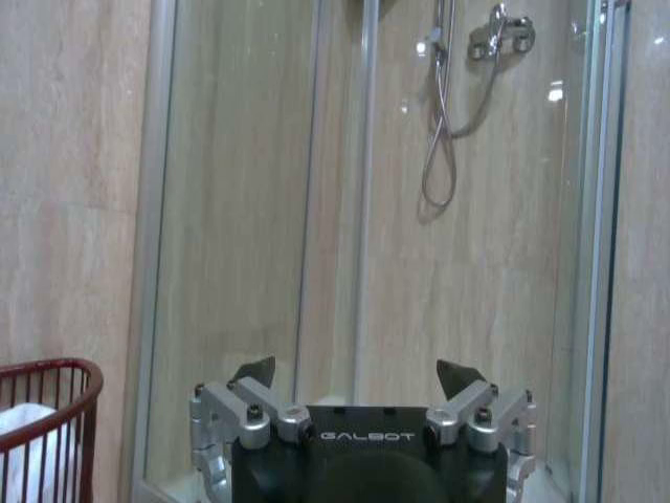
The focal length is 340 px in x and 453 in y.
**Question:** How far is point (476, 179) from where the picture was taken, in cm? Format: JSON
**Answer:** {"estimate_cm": 124.2}

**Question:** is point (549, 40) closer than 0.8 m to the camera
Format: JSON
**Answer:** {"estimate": false}

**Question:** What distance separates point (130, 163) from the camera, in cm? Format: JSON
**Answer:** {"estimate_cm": 67.6}

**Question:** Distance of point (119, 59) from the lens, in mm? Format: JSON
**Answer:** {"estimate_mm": 653}

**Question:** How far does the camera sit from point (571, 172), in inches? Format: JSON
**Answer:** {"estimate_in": 42.1}

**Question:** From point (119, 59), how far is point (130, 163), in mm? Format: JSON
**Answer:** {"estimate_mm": 149}

